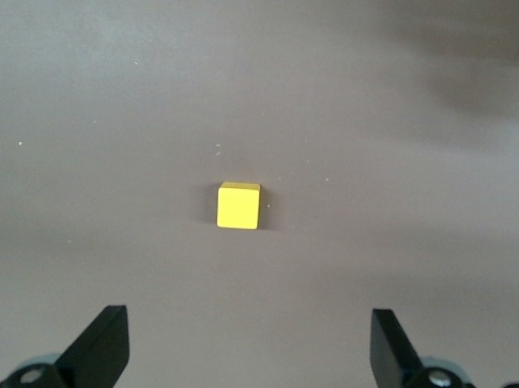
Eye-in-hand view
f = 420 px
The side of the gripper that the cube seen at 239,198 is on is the left.
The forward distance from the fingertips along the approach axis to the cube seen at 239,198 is 34 cm.
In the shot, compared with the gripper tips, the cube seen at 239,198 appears higher.
